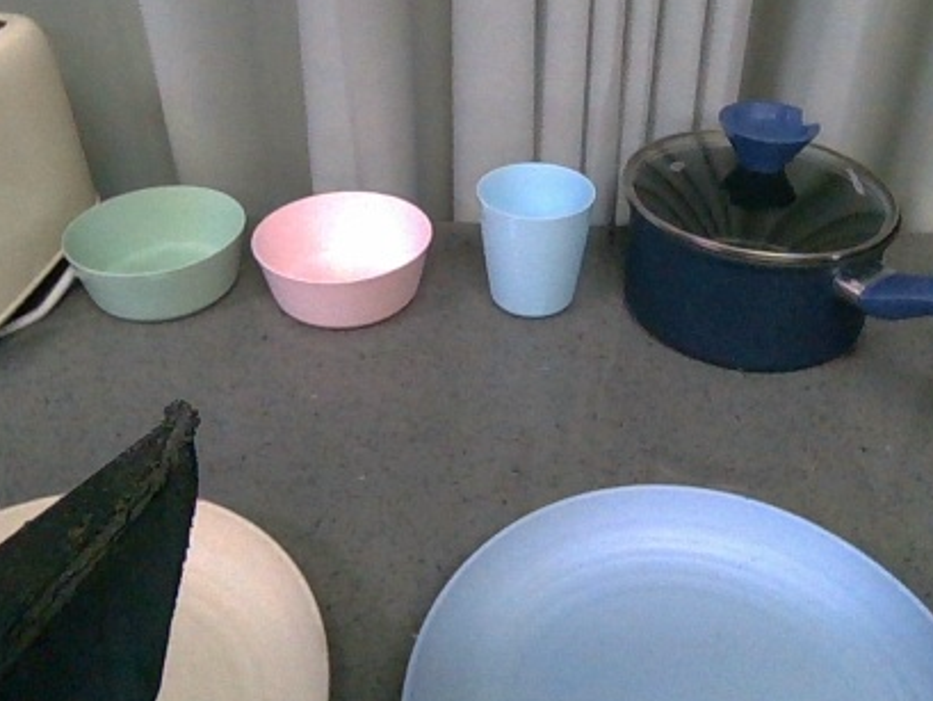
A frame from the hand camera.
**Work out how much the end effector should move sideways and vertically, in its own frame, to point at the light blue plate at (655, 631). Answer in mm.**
right: 63, then down: 271

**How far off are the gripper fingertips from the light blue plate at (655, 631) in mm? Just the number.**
331

